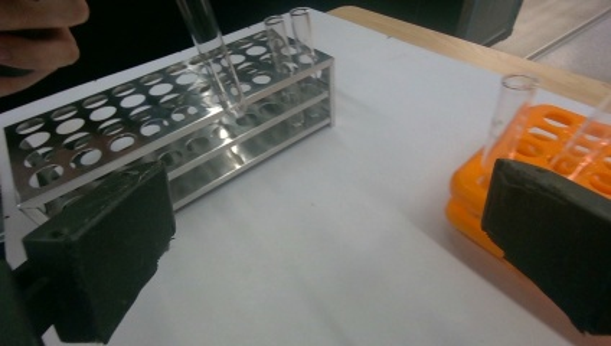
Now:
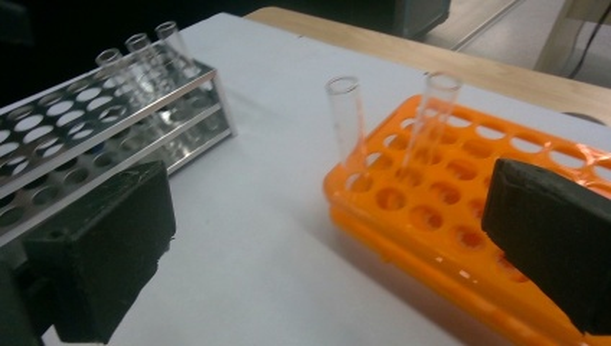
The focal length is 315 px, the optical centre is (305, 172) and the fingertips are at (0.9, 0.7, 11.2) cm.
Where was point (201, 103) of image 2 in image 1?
[312, 89]
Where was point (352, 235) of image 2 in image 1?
[465, 233]
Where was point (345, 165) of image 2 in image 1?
[483, 161]
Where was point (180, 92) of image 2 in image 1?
[298, 77]
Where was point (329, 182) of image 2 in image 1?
[460, 175]
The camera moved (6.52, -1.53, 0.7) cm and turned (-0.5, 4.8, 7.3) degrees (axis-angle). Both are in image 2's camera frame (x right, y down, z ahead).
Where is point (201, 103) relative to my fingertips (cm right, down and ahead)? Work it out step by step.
In image 1: (312, 89)
Lens distortion: small
Corrected for the turn = (312, 89) rotated by (0.5, -4.8, -7.3) degrees = (275, 87)
Disparity in x = 275 - 201 = 74 px
Pixels from centre = 275 - 305 = -30 px
Depth = (focal length * move right - pixels from centre * move ahead) / disparity = (315 * 6.52 - (-30) * 0.7) / 74 = (2053.8 - (-21)) / 74 = 2074.8 / 74 = 28.0 cm
Right of the camera = (x - centre x) * depth / focal length = (201 - 305) * 28.0 / 315 = -9.2 cm
Down from the camera = (y - centre y) * depth / focal length = (103 - 172) * 28.0 / 315 = -6.1 cm
Offset = (right, down, depth) - fingertips = (-9.2, -6.1, 28.0) - (0.9, 0.7, 11.2) = (-10.1, -6.8, 16.8) cm
Is that point where the fingertips would close? no
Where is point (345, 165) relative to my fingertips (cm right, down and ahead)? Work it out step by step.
In image 1: (483, 161)
Lens distortion: small
Corrected for the turn = (483, 161) rotated by (0.5, -4.8, -7.3) degrees = (447, 139)
Disparity in x = 447 - 345 = 102 px
Pixels from centre = 447 - 305 = 142 px
Depth = (focal length * move right - pixels from centre * move ahead) / disparity = (315 * 6.52 - 142 * 0.7) / 102 = (2053.8 - 99.4) / 102 = 1954.4 / 102 = 19.2 cm
Right of the camera = (x - centre x) * depth / focal length = (345 - 305) * 19.2 / 315 = 2.4 cm
Down from the camera = (y - centre y) * depth / focal length = (165 - 172) * 19.2 / 315 = -0.4 cm
Offset = (right, down, depth) - fingertips = (2.4, -0.4, 19.2) - (0.9, 0.7, 11.2) = (1.5, -1.1, 8.0) cm
Is that point where the fingertips would close? no
